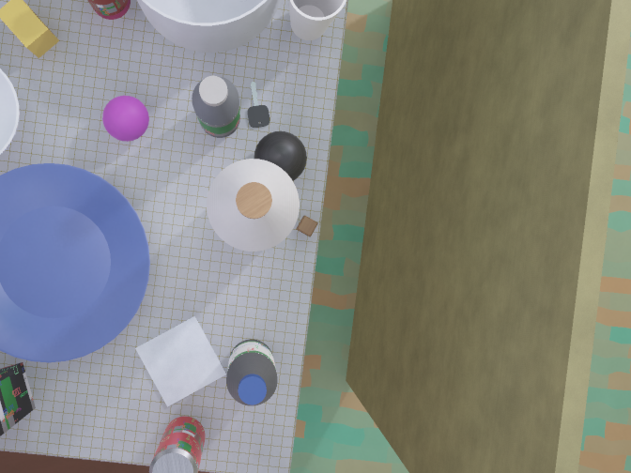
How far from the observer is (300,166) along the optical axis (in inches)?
31.08

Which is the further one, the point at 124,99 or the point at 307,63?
the point at 307,63

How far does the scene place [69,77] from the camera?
81.0cm

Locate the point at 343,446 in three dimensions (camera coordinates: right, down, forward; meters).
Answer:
(0.068, 0.519, 1.588)

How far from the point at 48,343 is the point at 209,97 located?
380mm

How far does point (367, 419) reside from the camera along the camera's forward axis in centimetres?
159.4

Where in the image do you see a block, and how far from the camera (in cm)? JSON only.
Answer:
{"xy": [307, 225], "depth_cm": 82.2}

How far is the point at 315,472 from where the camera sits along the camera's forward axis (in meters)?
1.580

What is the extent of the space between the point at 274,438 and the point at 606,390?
114.6 cm

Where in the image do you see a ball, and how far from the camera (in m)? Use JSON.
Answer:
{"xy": [125, 118], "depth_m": 0.763}

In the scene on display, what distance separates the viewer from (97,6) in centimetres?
77.0

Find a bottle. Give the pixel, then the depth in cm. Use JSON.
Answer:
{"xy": [217, 106], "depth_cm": 69.5}

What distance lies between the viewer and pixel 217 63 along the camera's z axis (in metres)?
0.831

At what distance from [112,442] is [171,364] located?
126 mm

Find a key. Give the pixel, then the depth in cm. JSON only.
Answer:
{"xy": [257, 111], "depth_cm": 83.3}

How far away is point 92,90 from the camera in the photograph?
2.669 ft

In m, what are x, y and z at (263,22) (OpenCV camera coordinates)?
(-0.065, -0.268, 0.797)

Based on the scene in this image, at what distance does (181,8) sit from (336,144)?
2.628 feet

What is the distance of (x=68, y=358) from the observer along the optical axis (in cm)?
78.8
